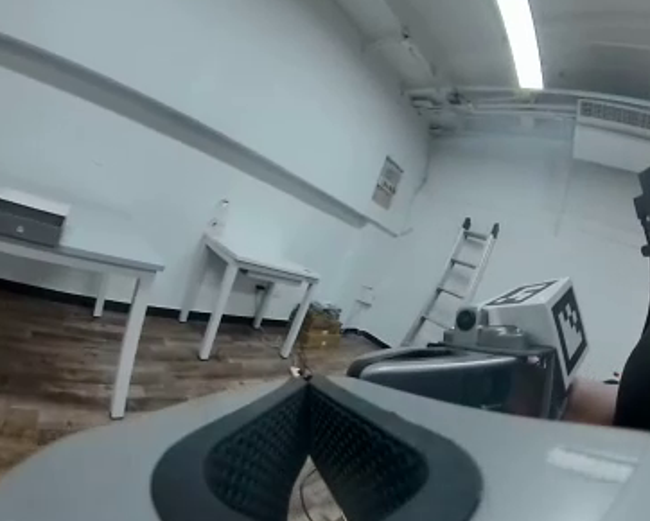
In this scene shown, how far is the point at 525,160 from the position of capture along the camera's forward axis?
2746 mm

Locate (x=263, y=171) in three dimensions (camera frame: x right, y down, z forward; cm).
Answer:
(-50.1, -72.5, 209.9)

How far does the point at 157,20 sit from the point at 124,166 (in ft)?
3.06

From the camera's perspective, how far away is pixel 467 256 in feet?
9.83

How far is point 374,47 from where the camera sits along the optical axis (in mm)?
2168

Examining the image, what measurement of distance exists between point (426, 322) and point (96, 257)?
3.14 meters

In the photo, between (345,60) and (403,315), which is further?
(403,315)

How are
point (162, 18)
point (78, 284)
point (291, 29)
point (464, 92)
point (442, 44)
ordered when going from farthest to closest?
point (464, 92), point (442, 44), point (291, 29), point (78, 284), point (162, 18)

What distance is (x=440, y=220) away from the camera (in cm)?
330.8

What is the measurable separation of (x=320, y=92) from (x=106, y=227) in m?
1.94

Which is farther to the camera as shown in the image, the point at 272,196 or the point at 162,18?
the point at 272,196

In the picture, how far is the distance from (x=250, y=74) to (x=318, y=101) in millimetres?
658

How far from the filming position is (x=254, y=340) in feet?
7.31

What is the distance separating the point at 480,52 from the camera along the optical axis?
2017 millimetres

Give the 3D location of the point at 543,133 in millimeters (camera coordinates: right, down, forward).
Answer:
(2648, -1499, 2597)

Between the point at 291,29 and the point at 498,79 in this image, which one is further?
the point at 498,79

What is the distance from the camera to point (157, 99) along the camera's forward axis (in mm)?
1301

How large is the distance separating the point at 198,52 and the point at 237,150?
739 millimetres

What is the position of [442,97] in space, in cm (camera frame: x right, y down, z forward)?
(137.1, -185.9, 270.5)

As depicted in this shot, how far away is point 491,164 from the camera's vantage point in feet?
9.89

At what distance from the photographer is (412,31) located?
2.05 metres

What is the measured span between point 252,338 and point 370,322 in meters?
1.84

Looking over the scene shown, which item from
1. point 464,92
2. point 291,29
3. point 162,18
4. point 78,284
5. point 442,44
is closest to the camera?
point 162,18
